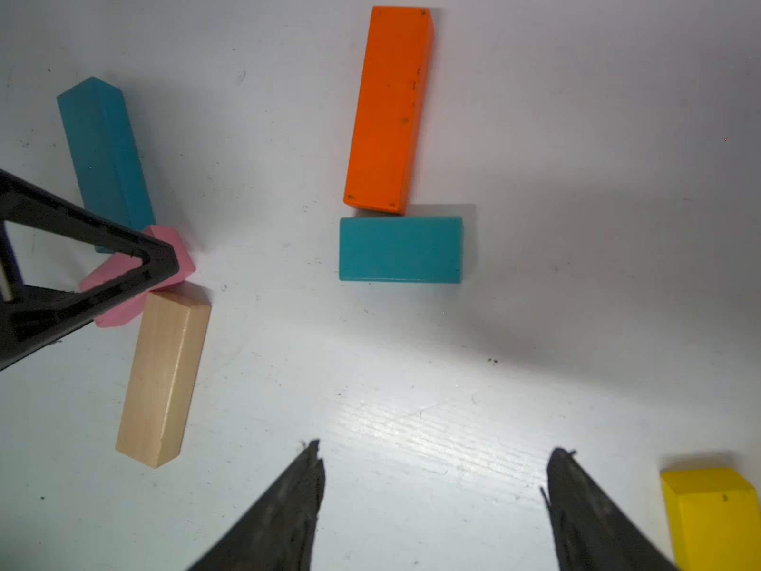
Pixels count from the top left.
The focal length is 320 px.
Going 8 inches along the direction the fingers point: short of the orange block at (401, 30) still?
Answer:
no
Estimate the distance from the fingertips to the long yellow block at (712, 500). [inches] Just the number.
Answer:
4.9
The orange block at (401, 30) — left of the gripper or not?
Answer:
yes
From the camera's perspective on the wrist, up or down to point at the orange block at (401, 30)?
Answer:
up
